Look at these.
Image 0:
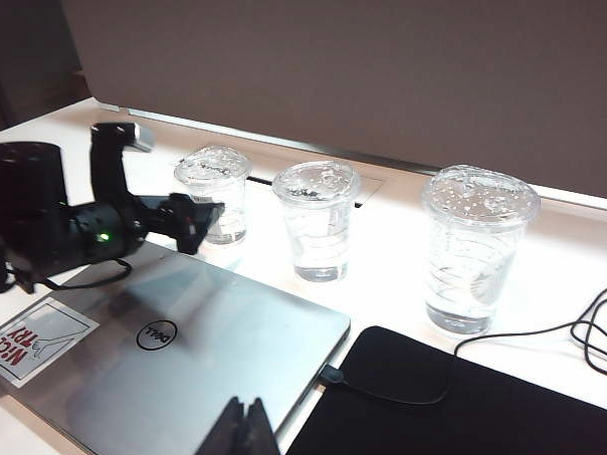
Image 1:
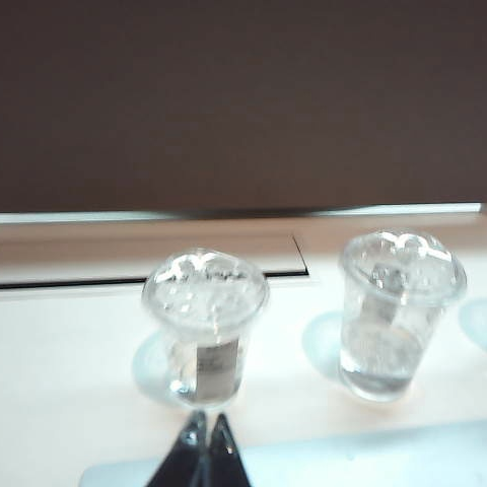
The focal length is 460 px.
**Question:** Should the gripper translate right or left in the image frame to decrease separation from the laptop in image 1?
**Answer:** right

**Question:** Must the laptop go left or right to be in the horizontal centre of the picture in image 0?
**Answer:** right

